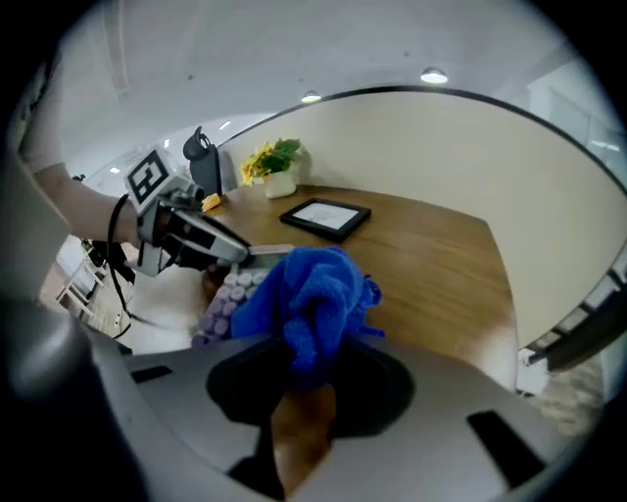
Question: Which of these two is further from the camera: the cloth at x=308, y=289, the keys at x=226, y=293?
Answer: The keys.

Question: Work out how far pixel x=411, y=332 is from the camera's viewpoint.
Answer: 114 millimetres.

Question: How much distance separates the camera from pixel x=420, y=193?
Answer: 304 millimetres.

Question: how far between the keys at x=226, y=293 and pixel x=411, y=332
Answer: 191 millimetres.

Question: Estimate the distance from the camera to pixel x=439, y=328.
Answer: 109 millimetres.

Question: how far is it the cloth at x=308, y=289 to pixel x=243, y=343
Answer: 45 millimetres.

